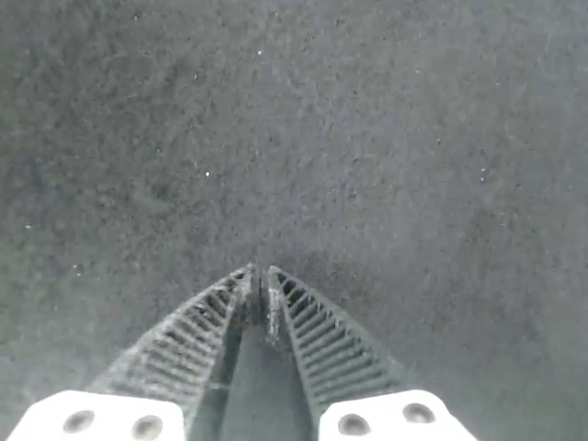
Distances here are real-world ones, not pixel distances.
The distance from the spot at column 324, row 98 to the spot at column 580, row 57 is 10 centimetres.
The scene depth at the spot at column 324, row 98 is 15 centimetres.
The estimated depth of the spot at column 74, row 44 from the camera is 15 centimetres.
